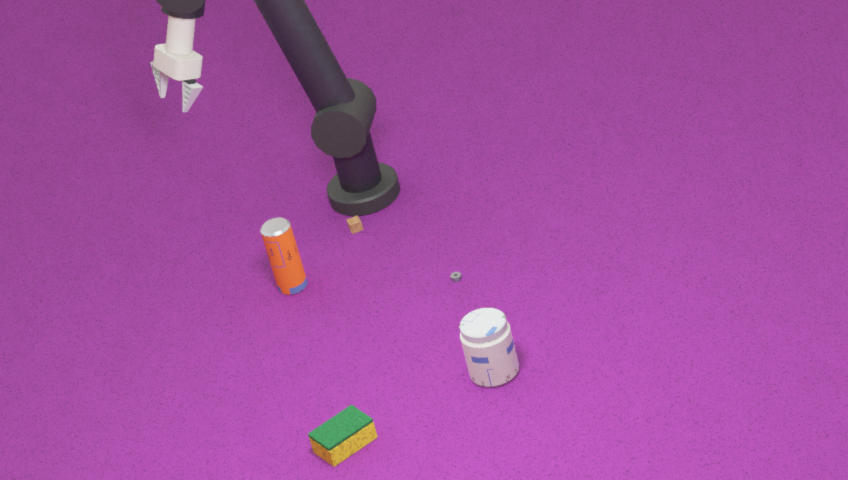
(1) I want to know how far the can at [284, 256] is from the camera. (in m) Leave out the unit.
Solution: 3.67
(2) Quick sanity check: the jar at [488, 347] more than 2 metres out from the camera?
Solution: yes
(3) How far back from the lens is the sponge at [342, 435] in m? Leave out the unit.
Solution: 3.32
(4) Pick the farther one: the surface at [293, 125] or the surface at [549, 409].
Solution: surface at [293, 125]
